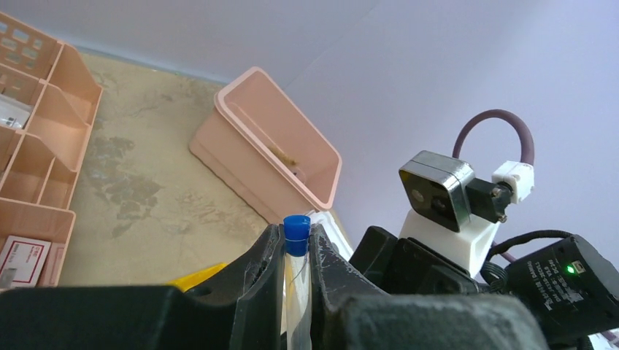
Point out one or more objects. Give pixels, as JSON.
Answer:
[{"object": "thin clear blue-capped tube", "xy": [295, 235]}]

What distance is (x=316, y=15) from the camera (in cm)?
75.4

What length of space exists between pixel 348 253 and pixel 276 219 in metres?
0.255

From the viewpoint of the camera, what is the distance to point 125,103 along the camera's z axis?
0.545 meters

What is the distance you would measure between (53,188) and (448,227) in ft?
1.482

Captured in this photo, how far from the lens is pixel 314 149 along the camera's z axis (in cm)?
74.1

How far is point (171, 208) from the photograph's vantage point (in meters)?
0.513

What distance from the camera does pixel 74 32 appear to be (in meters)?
0.523

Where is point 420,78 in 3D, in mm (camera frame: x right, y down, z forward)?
(259, -244, 764)

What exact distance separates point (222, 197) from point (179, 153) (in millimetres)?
113

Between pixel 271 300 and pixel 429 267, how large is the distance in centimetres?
12.9

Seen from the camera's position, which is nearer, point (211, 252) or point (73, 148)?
point (73, 148)

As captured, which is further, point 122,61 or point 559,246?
point 122,61

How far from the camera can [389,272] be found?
0.209 meters

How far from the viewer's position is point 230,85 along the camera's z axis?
546 millimetres

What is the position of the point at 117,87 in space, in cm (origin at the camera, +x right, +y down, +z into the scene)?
(-34.7, -16.0, 54.9)

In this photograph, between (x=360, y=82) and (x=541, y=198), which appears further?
(x=360, y=82)

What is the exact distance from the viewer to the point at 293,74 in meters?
0.951
